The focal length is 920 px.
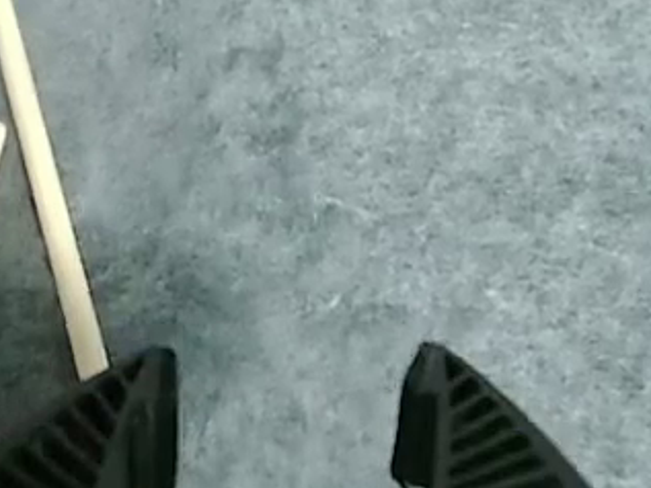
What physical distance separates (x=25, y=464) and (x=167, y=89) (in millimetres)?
107

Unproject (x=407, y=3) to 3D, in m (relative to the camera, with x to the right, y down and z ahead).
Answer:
(0.018, -0.054, 0.206)

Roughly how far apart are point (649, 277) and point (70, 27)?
0.131 metres

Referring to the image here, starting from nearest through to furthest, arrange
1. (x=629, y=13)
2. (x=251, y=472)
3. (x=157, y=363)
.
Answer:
(x=157, y=363)
(x=251, y=472)
(x=629, y=13)

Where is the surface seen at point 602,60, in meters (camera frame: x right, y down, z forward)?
(0.061, -0.041, 0.208)

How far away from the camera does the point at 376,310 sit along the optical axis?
7.26 inches

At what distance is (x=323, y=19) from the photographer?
0.202 metres

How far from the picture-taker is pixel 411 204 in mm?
192

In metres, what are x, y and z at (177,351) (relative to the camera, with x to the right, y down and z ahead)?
(-0.028, 0.020, 0.175)

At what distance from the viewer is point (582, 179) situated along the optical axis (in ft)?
0.653

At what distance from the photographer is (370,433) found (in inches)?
6.98

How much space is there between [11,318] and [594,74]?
0.437ft

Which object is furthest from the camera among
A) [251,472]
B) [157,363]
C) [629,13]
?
[629,13]

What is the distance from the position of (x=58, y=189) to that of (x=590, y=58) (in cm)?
11.8

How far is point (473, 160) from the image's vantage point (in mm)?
197

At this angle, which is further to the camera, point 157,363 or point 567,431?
point 567,431

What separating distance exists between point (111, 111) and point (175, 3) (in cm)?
3.0

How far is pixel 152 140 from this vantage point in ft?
0.614

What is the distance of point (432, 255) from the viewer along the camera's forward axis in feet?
0.622

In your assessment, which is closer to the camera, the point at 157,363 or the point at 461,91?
the point at 157,363

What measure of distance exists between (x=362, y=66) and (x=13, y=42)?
2.94 inches

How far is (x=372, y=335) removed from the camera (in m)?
0.183

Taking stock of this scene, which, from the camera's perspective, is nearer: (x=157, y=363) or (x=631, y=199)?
(x=157, y=363)
